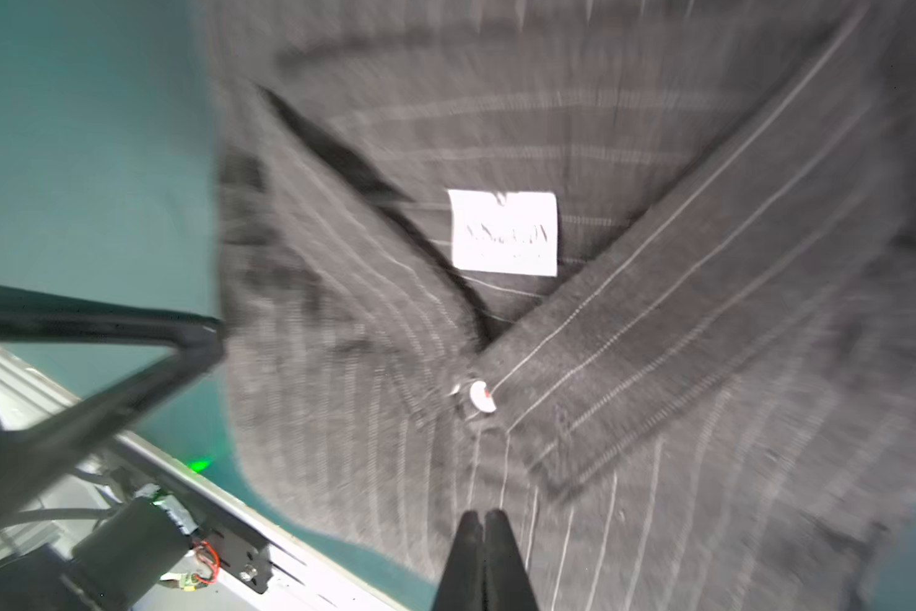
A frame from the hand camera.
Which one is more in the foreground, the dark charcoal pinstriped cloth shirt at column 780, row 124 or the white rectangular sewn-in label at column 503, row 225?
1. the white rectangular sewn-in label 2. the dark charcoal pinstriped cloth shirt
2.
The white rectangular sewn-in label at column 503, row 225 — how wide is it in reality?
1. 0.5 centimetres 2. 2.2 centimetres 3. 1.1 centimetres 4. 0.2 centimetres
2.
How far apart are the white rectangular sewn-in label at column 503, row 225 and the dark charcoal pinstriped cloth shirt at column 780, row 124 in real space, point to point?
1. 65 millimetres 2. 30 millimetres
1.
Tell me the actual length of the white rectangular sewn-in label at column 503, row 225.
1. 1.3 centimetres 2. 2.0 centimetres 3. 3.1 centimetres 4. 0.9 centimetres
3.
